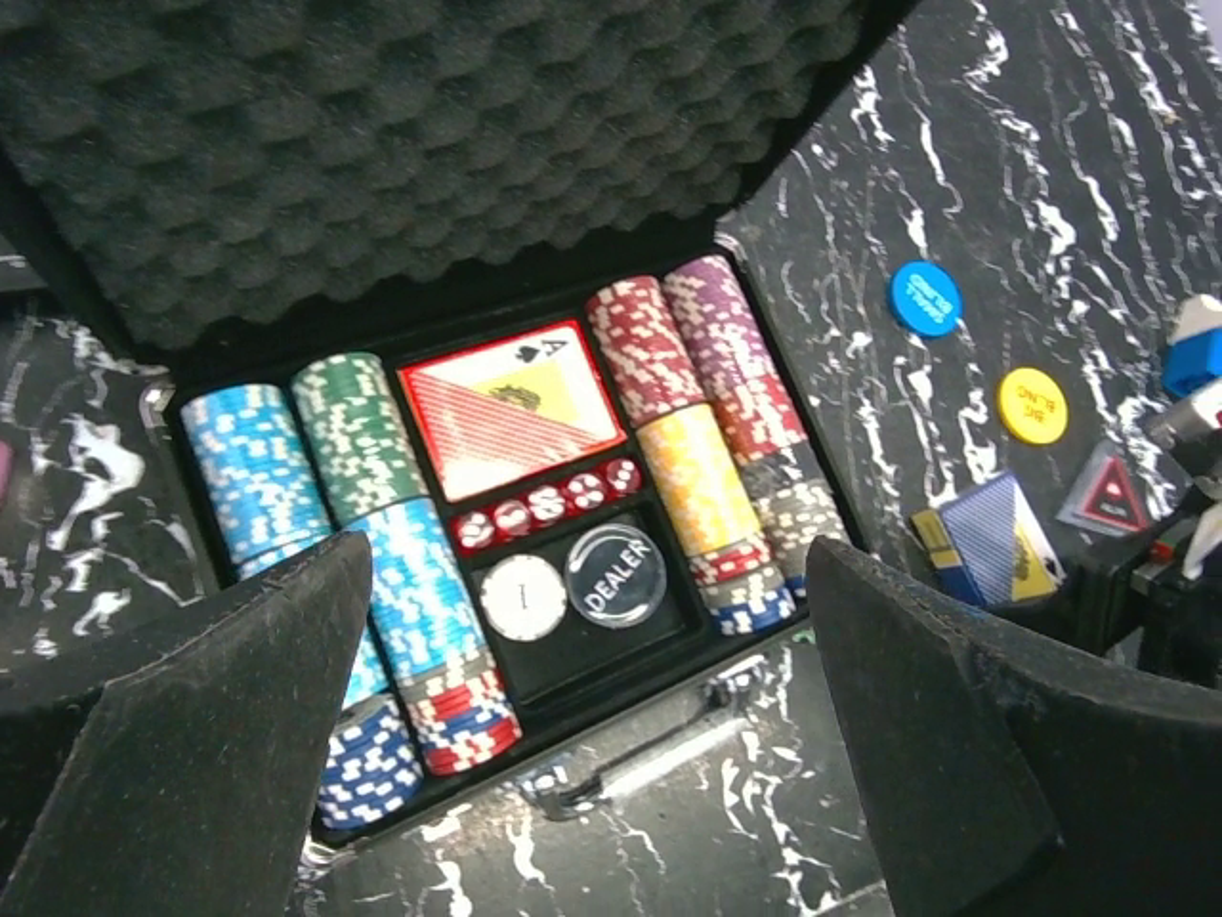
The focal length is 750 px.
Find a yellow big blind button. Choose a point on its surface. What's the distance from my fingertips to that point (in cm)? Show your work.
Where the fingertips would meet: pixel (587, 556), depth ≈ 14.9 cm
Yellow big blind button: pixel (1033, 405), depth ≈ 47.9 cm
Ahead = object depth - fingertip depth = 47.9 - 14.9 = 33.0 cm
Right of the fingertips ≈ 28.4 cm
Down from the fingertips ≈ -5.6 cm
Straight-line distance = sqrt(ahead^2 + right^2 + down^2) = sqrt(33.0^2 + 28.4^2 + (-5.6)^2) = 43.9 cm
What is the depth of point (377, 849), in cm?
32.1
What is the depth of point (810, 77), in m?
0.31
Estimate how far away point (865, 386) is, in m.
0.45
